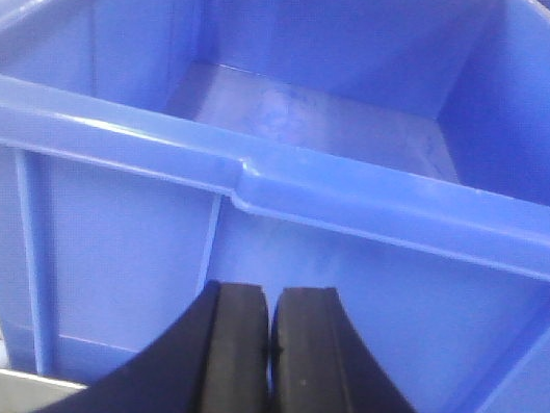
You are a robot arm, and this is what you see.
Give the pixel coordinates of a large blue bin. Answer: x=151, y=233
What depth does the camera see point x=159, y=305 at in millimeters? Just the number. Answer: 224
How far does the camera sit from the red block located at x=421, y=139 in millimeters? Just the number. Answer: not in view
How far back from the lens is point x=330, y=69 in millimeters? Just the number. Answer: 606
